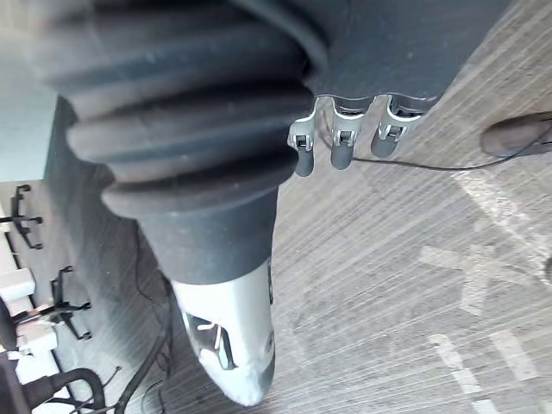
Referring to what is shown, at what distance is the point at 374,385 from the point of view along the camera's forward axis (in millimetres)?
803

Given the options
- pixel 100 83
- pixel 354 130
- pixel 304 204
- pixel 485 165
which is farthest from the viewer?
pixel 304 204

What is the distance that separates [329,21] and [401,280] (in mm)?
742

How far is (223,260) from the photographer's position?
7.4cm

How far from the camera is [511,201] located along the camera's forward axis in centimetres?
53.4

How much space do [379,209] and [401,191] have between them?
0.07 metres

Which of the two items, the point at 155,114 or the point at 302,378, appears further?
the point at 302,378

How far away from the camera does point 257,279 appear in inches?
3.47

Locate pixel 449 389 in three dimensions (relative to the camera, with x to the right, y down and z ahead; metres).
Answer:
(0.475, 0.454, 0.685)

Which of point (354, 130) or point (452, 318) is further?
point (452, 318)

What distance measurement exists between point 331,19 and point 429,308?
2.550 ft

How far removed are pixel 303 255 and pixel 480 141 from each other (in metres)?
0.52

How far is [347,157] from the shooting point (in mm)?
212

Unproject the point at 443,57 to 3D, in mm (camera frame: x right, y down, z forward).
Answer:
(62, -57, 92)

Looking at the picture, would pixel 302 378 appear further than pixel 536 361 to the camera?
Yes

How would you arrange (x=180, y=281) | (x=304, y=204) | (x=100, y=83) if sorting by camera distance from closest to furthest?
(x=100, y=83) < (x=180, y=281) < (x=304, y=204)

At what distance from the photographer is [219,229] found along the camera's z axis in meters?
0.07

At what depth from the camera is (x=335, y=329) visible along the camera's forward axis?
0.83 m

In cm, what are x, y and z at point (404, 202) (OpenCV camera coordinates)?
(33.0, -3.8, 64.3)

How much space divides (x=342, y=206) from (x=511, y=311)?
17.36 inches

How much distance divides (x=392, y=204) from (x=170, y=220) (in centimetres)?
68.1

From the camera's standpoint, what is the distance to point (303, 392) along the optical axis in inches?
38.22

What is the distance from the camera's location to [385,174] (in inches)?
25.51
